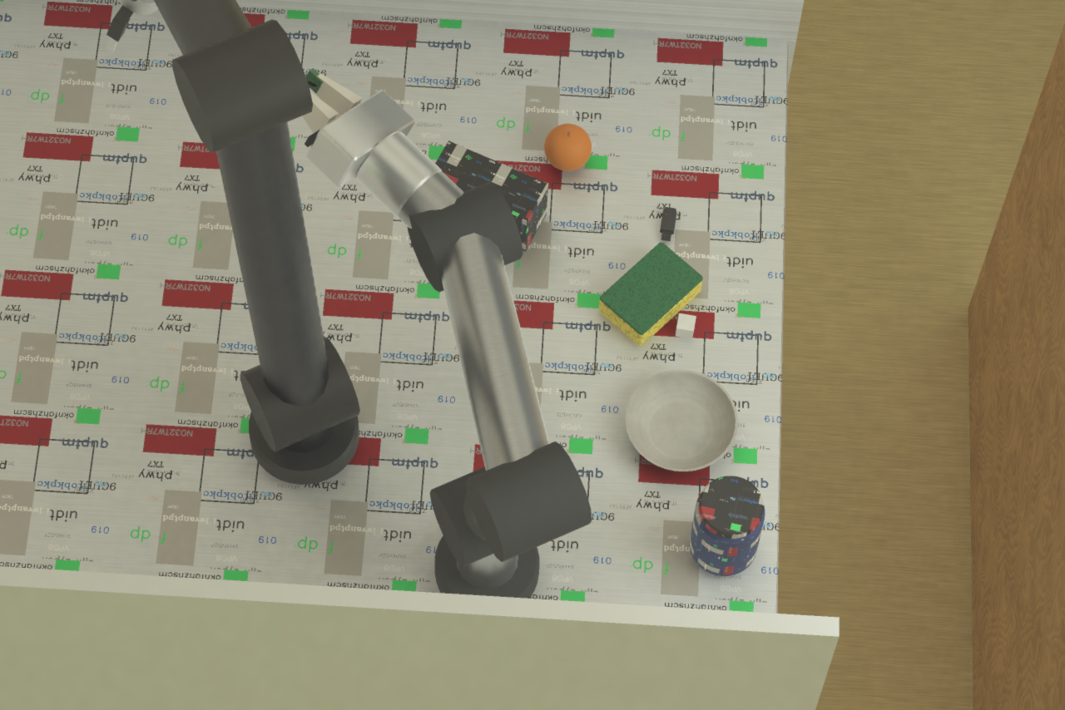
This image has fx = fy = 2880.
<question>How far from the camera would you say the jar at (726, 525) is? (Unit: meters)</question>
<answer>3.32</answer>
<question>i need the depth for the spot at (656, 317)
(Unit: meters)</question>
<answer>3.54</answer>
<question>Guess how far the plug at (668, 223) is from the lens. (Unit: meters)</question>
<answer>3.63</answer>
